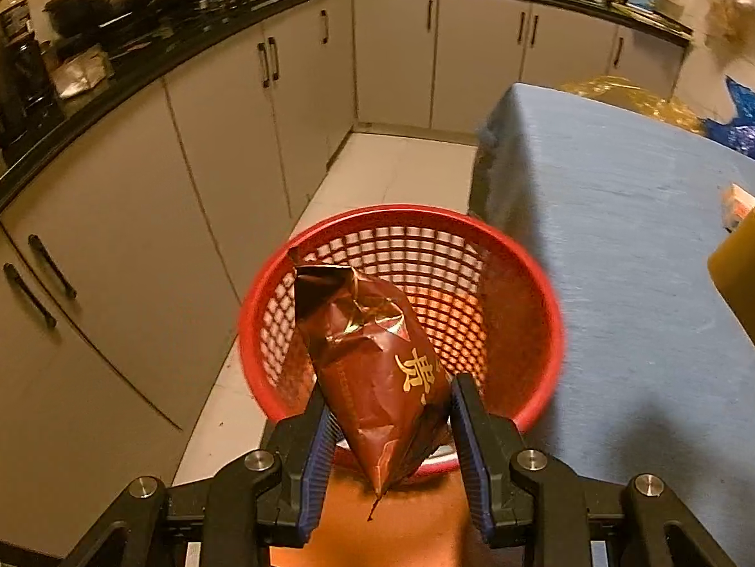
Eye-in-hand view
Could you tell me the width of the brown snack bag seen at (376, 376)? 3.3 centimeters
I need the length of the brown snack bag seen at (376, 376). 6.0 centimeters
How far apart, point to point, are the kitchen counter seen at (136, 69) and the red basket seen at (451, 307)? 61.8 centimeters
